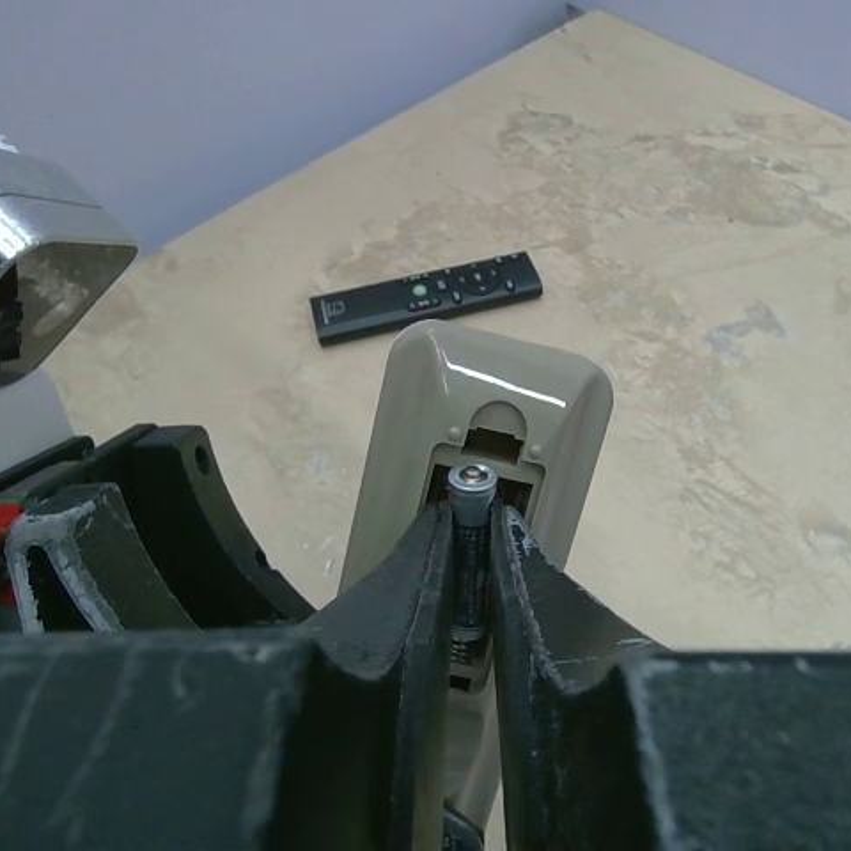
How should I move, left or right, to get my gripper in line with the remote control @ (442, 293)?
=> Left
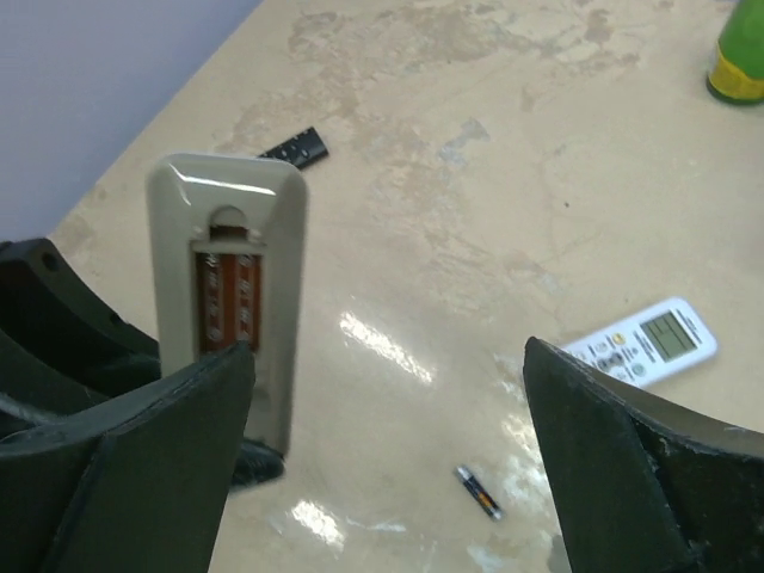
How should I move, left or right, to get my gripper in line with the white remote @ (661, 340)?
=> Right
